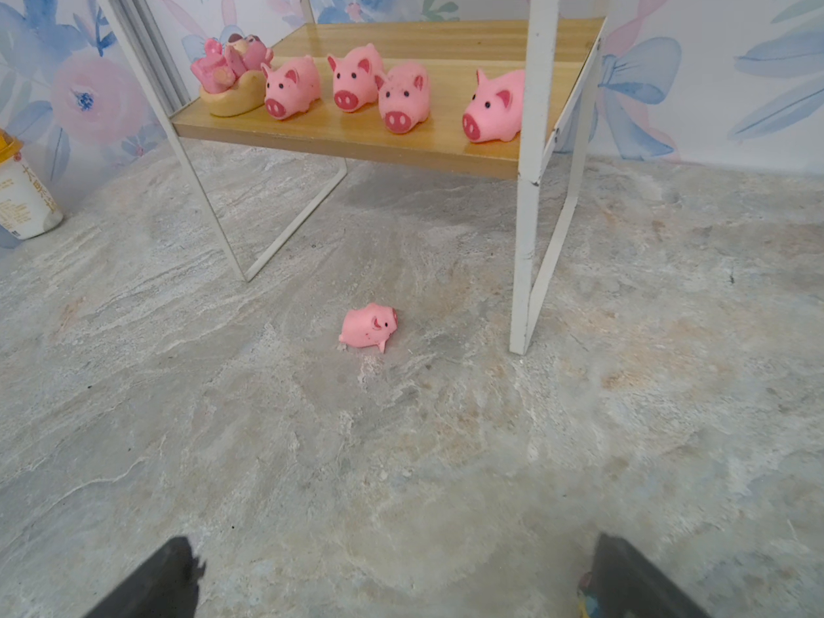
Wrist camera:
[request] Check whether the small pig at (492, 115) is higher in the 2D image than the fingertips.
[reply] yes
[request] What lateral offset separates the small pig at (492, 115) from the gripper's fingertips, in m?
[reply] right: 0.05 meters
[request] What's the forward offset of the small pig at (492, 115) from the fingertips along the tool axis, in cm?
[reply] 19 centimeters
